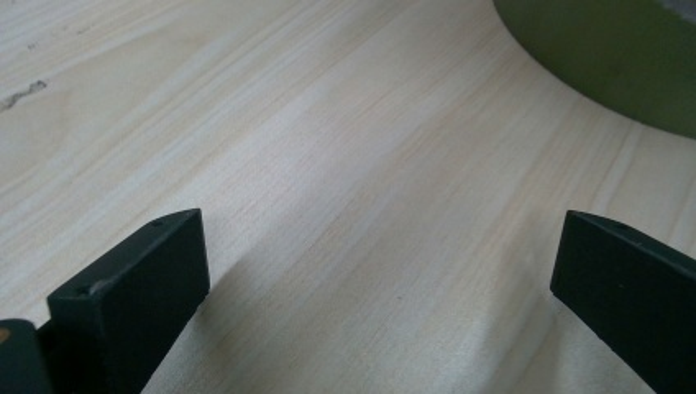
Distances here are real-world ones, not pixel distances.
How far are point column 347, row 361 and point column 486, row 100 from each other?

10.7 centimeters

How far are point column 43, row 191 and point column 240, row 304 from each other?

7.7 centimeters

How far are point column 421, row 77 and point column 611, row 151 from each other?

7.5 centimeters

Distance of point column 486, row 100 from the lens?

13.8 centimeters

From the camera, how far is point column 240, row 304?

10.0 centimeters

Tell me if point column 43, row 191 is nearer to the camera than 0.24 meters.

yes

